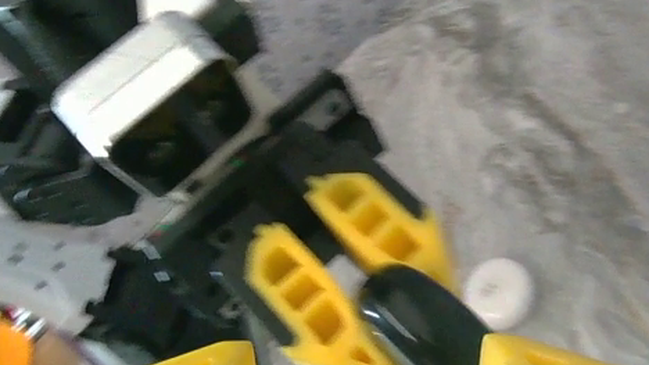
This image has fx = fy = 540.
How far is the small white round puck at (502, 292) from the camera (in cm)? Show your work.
Actual size ~ 4.6 cm
Endpoints: (477, 267), (525, 315)
Size in pixels = sqrt((525 - 477)**2 + (315 - 267)**2) = 68 px
Distance = focal length * actual size / size in pixels = 540 * 4.6 / 68 = 36.5 cm
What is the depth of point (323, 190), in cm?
17.9
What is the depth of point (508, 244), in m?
0.404
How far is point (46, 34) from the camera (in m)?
0.199
